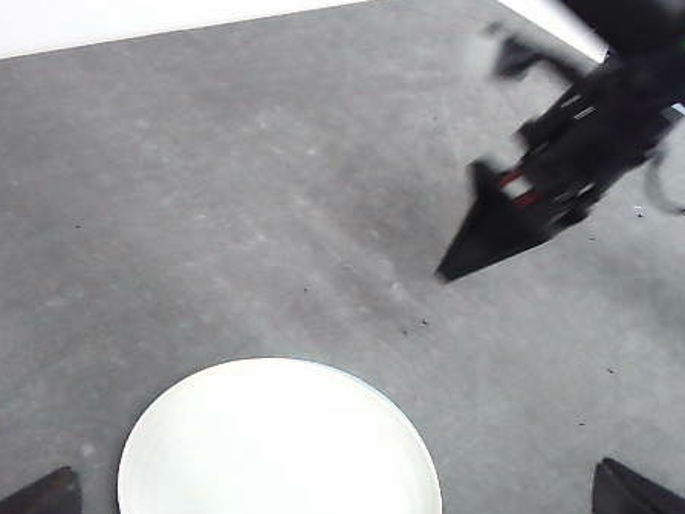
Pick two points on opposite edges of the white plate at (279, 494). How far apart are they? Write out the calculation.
True size ~ 20.7 cm
Edge pixels: (120, 501), (439, 501)
Size in pixels = 439 - 120 = 319 px
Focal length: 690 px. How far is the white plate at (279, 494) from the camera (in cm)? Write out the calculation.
Distance = focal length * true size / size in pixels = 690 * 20.7 / 319 = 44.8 cm
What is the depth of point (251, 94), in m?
0.80
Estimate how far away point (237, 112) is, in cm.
77.1
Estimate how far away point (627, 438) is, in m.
0.55
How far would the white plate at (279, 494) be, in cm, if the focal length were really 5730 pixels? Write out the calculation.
Distance = focal length * true size / size in pixels = 5730 * 20.7 / 319 = 371.8 cm
